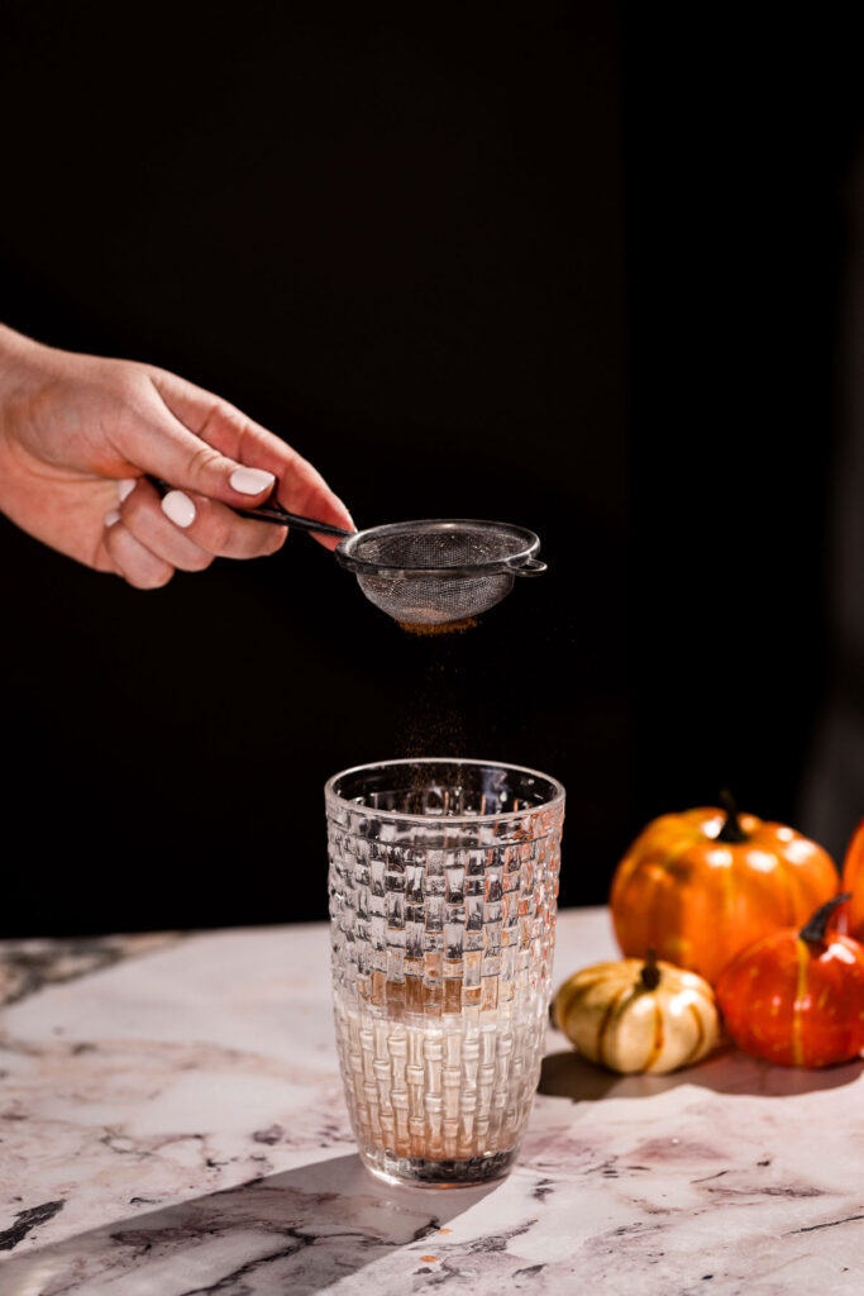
Is the textured glass tumbler more than 2.9 centimetres wide, edge to edge?
[A] No
[B] Yes
B
Measure the orange pumpkin at 714,886 for me, longest side.
[A] 8.9 centimetres
[B] 19.9 centimetres
[C] 13.3 centimetres
[D] 6.0 centimetres
A
Determine the length of the textured glass tumbler.
[A] 13.9 centimetres
[B] 21.8 centimetres
A
Measure the textured glass tumbler at 442,958 to the mesh strainer at 423,562, straight line.
[A] 29.8 centimetres
[B] 9.9 centimetres
[C] 20.7 centimetres
[D] 14.3 centimetres
D
What's the span of the metal rim of strainer at 444,525 along its longest direction?
[A] 6.9 centimetres
[B] 4.1 centimetres
A
